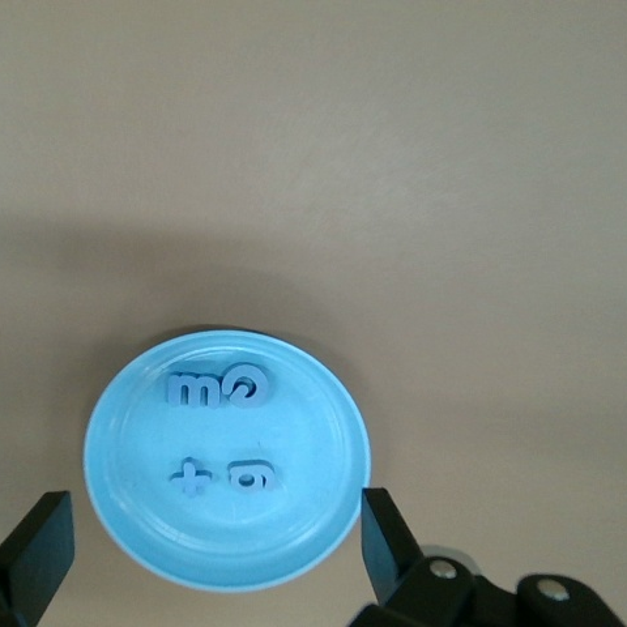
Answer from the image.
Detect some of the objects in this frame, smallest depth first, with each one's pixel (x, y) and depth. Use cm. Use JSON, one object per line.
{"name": "blue toy letter", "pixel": [246, 385], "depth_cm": 34.7}
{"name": "blue toy letter", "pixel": [193, 388], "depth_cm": 34.7}
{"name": "blue toy letter", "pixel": [252, 476], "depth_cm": 36.1}
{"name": "blue plastic plate", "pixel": [217, 460], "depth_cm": 36.4}

